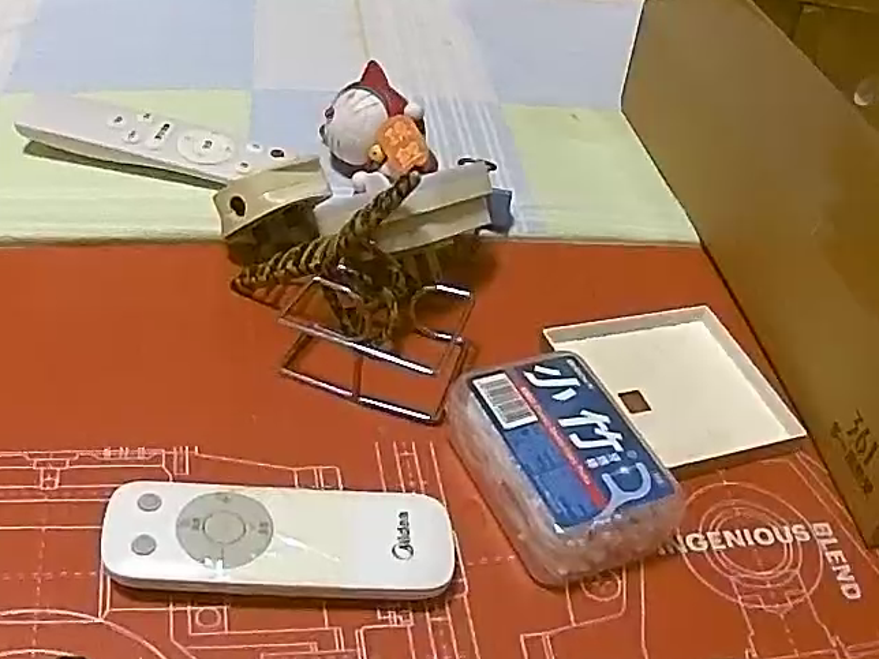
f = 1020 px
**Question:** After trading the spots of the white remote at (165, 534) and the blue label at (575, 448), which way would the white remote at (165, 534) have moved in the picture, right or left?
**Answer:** right

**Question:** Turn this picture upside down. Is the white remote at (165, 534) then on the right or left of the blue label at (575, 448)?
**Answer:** right

